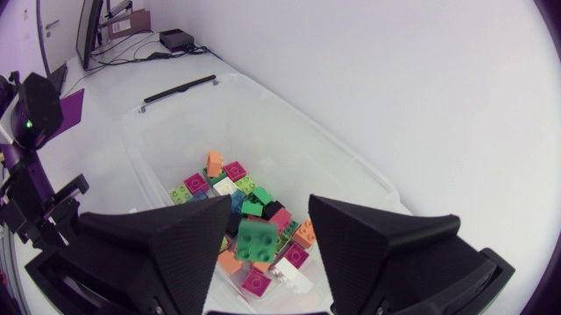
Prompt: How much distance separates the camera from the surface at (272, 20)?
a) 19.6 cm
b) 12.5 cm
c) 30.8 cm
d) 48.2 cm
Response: d

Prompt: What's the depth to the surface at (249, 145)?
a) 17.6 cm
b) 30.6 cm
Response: b

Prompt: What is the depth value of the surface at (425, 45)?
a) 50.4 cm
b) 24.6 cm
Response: b

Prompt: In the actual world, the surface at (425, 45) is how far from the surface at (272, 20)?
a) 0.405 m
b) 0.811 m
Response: a

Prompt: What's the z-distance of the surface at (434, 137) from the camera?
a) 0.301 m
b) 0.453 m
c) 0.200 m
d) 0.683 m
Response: a

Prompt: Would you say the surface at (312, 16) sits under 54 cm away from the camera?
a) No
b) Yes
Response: b

